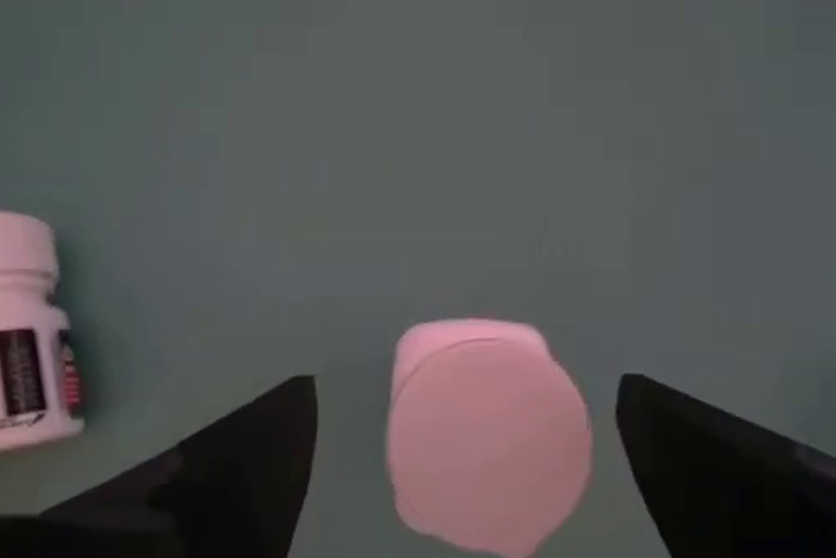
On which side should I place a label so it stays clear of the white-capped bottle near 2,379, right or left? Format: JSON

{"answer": "right"}

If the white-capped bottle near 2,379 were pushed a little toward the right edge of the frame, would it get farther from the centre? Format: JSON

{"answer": "no"}

